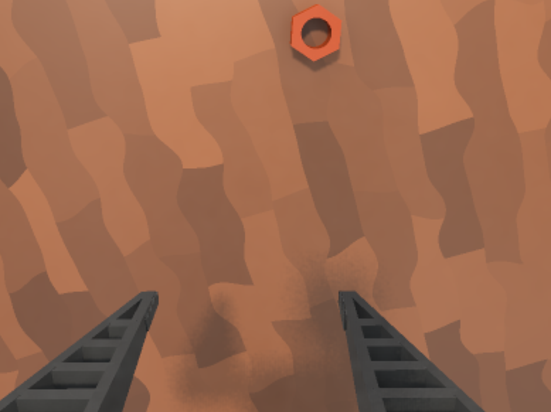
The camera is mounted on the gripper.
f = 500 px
To point right at the nut near x=330, y=38, I need to shift 3.9 cm right and 7.8 cm up.
The lateral move that lines the hand up with pixel x=109, y=106 is 8.5 cm left.
Only counting the approach direction, the nut near x=330, y=38 is forward of the fingertip plane by 11.8 cm.
Looking down the gripper's axis, the fingertips are behind pixel x=109, y=106 by 12.7 cm.
